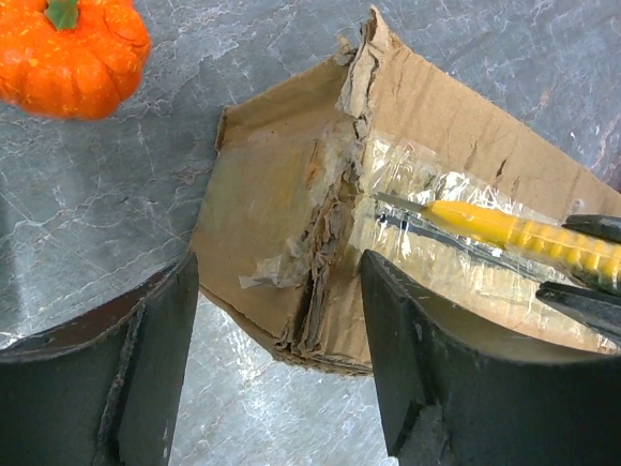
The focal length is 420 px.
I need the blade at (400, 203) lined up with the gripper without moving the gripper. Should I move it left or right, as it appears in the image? left
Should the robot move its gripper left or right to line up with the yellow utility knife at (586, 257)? right
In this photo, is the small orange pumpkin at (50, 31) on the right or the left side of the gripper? left
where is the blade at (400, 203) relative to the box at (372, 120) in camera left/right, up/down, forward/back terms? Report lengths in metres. right by 0.01 m, down by 0.03 m, forward by 0.00 m
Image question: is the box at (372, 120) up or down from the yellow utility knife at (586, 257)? up
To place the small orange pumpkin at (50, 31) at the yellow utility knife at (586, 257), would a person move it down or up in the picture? down
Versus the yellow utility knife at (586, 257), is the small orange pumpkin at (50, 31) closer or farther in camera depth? farther
